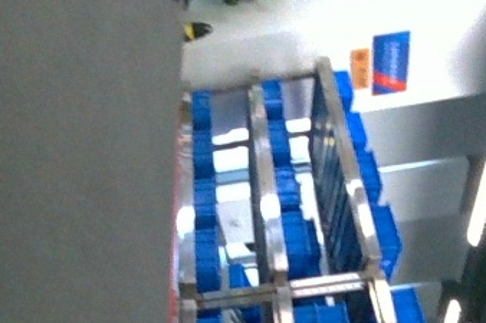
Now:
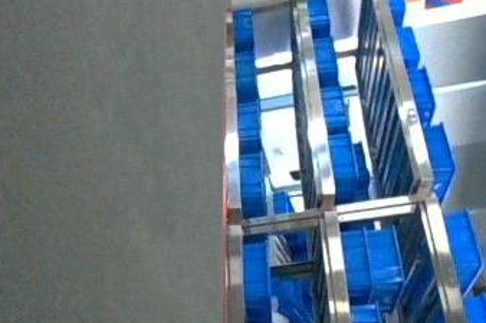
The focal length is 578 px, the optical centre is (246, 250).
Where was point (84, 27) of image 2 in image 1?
[42, 166]
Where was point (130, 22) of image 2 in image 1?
[85, 148]
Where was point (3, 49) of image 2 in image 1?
out of view
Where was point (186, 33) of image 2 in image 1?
[139, 144]
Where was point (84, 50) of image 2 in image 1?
[41, 187]
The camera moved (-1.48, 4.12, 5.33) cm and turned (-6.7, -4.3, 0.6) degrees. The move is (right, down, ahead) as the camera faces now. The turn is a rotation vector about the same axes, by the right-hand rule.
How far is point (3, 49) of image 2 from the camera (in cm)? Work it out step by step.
In image 1: out of view, so can't triangulate
Depth by eye ≈ 30.6 cm
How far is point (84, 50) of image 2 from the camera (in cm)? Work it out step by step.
In image 1: (41, 187)
Lens distortion: small
Without the rotation = (41, 187) rotated by (6.7, 4.3, -0.6) degrees = (84, 122)
Shift in y = 122 - 50 = 72 px
Pixels from centre = 122 - 250 = -128 px
Depth = (focal length · move down - pixels from centre · move ahead) / shift = (578 · 4.12 - (-128) · 5.33) / 72 = (2381.36 - (-682.24)) / 72 = 3063.6 / 72 = 42.5 cm
